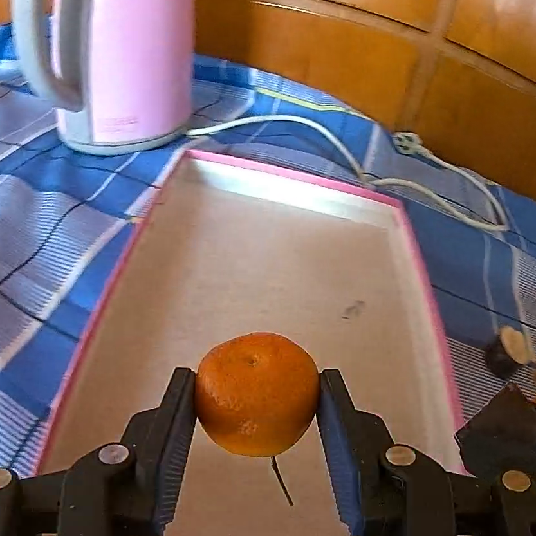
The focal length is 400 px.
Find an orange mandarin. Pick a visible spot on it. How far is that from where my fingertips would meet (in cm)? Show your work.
Where the fingertips would meet: pixel (253, 377), depth ~ 13.1 cm
Orange mandarin: pixel (256, 393), depth ~ 10.6 cm
Ahead = object depth - fingertip depth = 10.6 - 13.1 = -2.5 cm
Right of the fingertips ~ 0.1 cm
Down from the fingertips ~ -0.2 cm
Distance = sqrt(ahead**2 + right**2 + down**2) = sqrt((-2.5)**2 + 0.1**2 + (-0.2)**2) = 2.5 cm
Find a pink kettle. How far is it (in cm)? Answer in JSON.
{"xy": [123, 26], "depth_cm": 26.6}
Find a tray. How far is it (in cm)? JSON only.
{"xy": [155, 238], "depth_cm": 25.2}
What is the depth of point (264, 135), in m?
0.405
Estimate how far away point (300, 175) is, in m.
0.315
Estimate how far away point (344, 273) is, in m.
0.280
